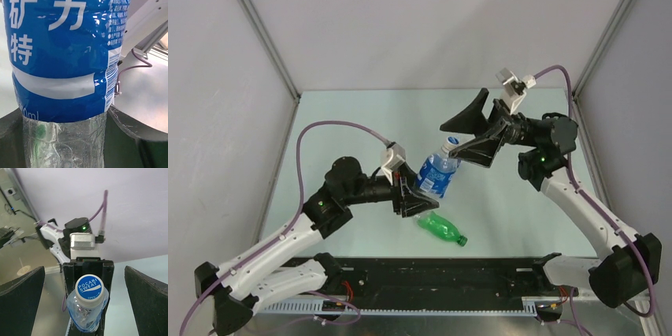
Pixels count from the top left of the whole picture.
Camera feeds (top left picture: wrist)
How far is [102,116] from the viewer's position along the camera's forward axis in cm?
9.7

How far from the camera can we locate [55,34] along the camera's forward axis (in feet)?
0.221

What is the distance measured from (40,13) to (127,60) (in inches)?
28.12

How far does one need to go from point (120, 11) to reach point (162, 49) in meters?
0.951

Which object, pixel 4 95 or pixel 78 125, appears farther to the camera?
pixel 4 95

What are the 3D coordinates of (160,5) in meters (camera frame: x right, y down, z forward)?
(0.163, -0.168, 0.377)

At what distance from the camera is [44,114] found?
0.082 m

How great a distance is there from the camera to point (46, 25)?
0.217ft

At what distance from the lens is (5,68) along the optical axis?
48.8 centimetres

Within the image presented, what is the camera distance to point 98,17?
7.0 centimetres

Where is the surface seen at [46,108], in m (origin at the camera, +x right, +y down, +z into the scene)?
(-0.017, 0.011, 0.080)

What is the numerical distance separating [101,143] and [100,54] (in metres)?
0.058

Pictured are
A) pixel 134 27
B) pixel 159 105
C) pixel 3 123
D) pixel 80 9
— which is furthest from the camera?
pixel 159 105

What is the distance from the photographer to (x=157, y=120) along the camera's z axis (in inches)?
24.13

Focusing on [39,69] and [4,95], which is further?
[4,95]

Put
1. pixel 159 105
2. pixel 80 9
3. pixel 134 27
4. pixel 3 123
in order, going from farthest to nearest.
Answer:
pixel 159 105
pixel 134 27
pixel 3 123
pixel 80 9

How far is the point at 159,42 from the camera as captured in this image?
95.2cm

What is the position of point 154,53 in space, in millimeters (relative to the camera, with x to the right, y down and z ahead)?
(341, -150, 873)

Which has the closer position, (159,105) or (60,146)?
(60,146)

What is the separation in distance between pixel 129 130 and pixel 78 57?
0.040 metres

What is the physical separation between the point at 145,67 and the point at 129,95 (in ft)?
0.698

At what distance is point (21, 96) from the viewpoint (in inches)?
3.28
